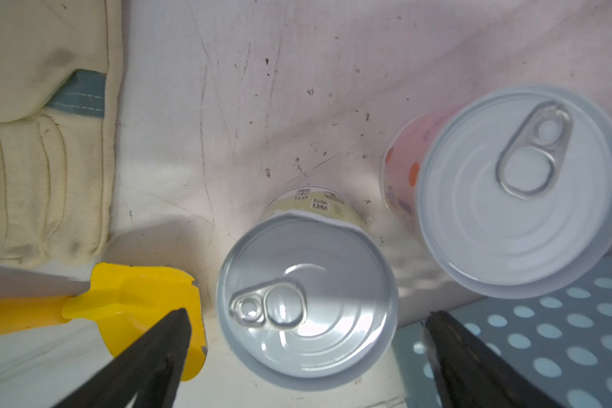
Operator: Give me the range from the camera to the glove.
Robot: It's 5.7 inches away.
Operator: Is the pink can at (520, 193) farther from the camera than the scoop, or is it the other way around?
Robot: The scoop is more distant.
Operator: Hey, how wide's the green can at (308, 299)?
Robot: Maybe 2.9 inches.
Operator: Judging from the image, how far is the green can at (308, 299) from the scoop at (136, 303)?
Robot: They're about 5.3 inches apart.
